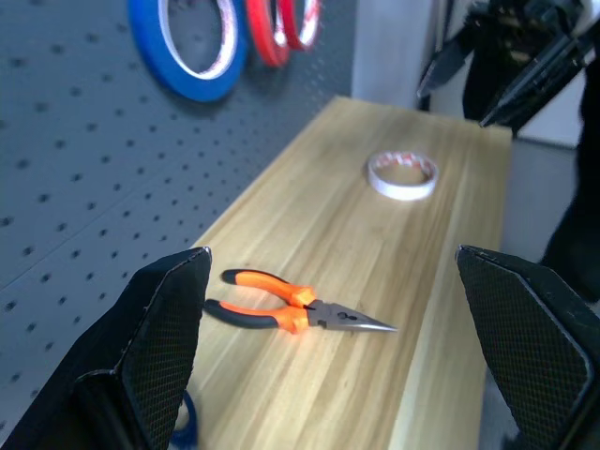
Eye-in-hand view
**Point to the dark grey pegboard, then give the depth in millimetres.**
column 66, row 159, 232mm

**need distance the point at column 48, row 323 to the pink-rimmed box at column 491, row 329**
Not in this picture.

